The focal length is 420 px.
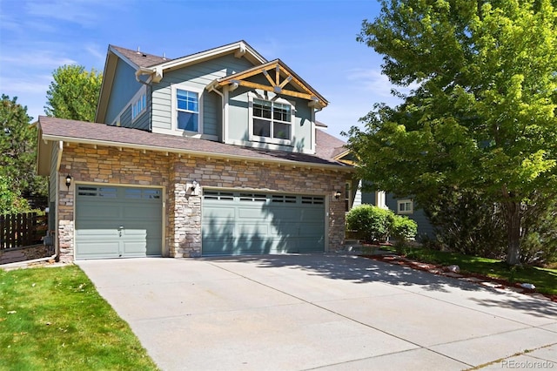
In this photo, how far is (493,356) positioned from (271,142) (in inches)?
447

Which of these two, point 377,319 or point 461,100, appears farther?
point 461,100

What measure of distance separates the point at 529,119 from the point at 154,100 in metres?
10.9

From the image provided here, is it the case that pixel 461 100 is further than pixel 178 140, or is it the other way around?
pixel 178 140

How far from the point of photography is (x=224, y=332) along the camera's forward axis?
5.36 metres

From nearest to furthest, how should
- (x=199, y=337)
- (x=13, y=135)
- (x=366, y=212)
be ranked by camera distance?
(x=199, y=337), (x=366, y=212), (x=13, y=135)

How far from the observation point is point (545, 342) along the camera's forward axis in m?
5.55

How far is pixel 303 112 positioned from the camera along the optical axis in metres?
16.2

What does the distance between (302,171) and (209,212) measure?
3693mm

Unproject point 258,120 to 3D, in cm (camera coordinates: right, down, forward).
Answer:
(-72, -238, 1522)

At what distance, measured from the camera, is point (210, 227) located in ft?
42.6

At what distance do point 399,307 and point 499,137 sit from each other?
225 inches

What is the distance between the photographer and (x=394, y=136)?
10.5 metres

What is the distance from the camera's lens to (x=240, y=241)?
44.2 feet

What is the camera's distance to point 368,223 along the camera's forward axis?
18.5m

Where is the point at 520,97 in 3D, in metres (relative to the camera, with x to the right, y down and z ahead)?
(5.22, -1.90, 8.94)

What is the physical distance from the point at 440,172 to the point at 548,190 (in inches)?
98.2

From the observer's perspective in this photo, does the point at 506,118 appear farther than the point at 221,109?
No

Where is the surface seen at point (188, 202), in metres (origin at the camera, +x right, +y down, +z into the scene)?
(-2.70, 0.51, 12.43)

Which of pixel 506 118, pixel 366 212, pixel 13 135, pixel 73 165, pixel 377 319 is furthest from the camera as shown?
pixel 13 135

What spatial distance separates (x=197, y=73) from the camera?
14.8 m

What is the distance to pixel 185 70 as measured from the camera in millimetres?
14602

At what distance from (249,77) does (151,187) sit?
17.9 ft
